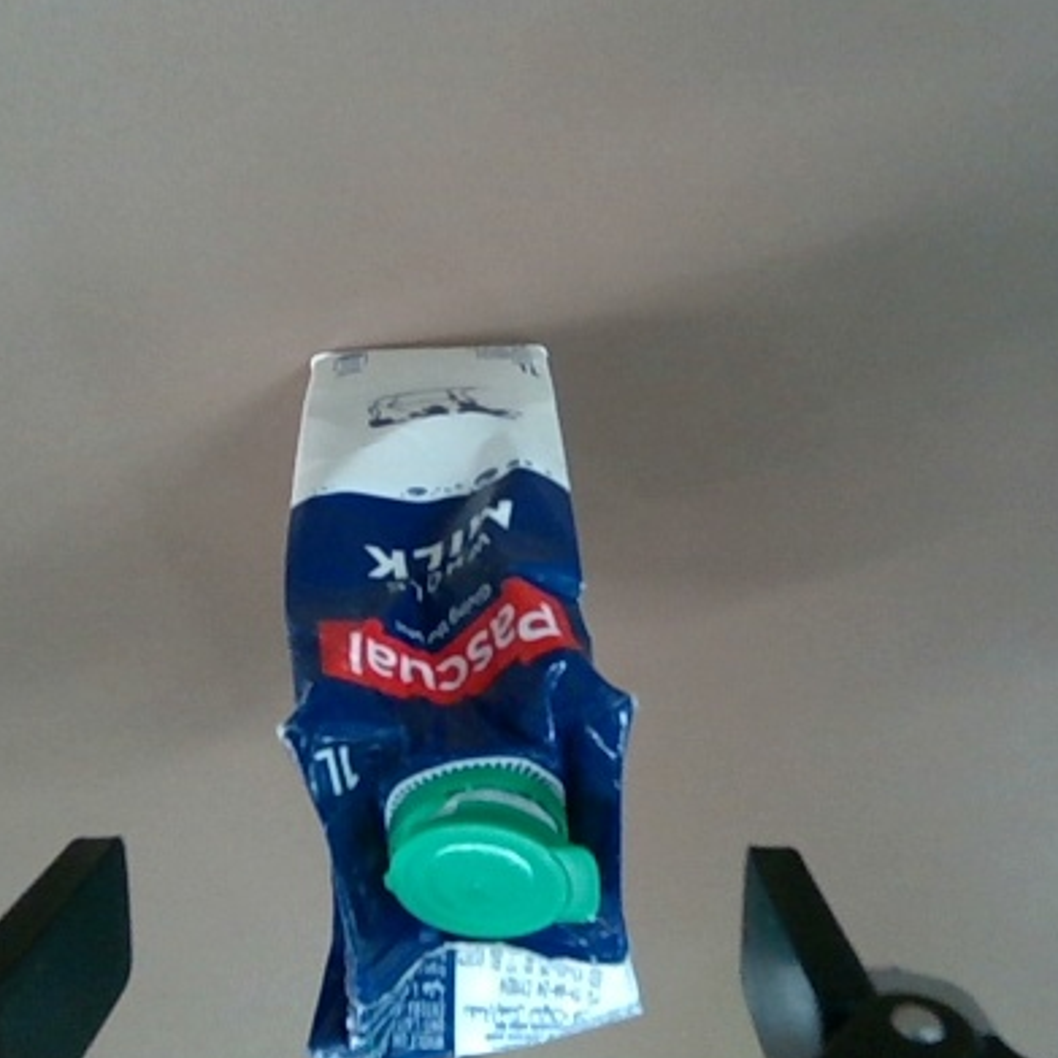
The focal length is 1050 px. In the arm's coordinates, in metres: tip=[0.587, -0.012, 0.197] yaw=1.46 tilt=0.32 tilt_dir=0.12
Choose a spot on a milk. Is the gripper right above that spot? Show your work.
Milk: at (450, 650)
Going straight down, the gripper lands at: (445, 853)
Gap right in the picture ~ 0.003 m
Gap up in the picture ~ 0.012 m
Picture right, in the arm's axes = (cos(yaw), sin(yaw)) = (cos(1.46), sin(1.46)) = (0.111, 0.994)
Picture up, in the arm's axes = (-sin(yaw), cos(yaw)) = (-0.994, 0.111)
Move = gap right * picture right + gap up * picture up = 0.003 * (0.111, 0.994) + 0.012 * (-0.994, 0.111) = (-0.012, 0.004) m
Goal = tip + move = (0.587, -0.012) + (-0.012, 0.004) = (0.575, -0.008) m
Distance to move = sqrt((-0.012)**2 + 0.004**2) = 0.013 m
Lined up (within 0.02 m)? 0.013 < 0.02, so yes
